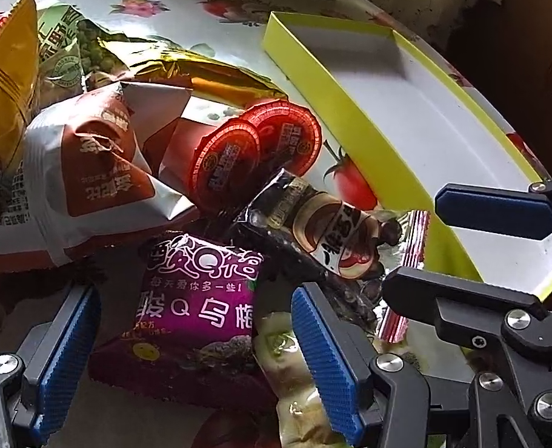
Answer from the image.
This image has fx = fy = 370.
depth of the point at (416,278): 112 mm
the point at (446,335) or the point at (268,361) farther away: The point at (268,361)
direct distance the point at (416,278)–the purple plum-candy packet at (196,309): 71 mm
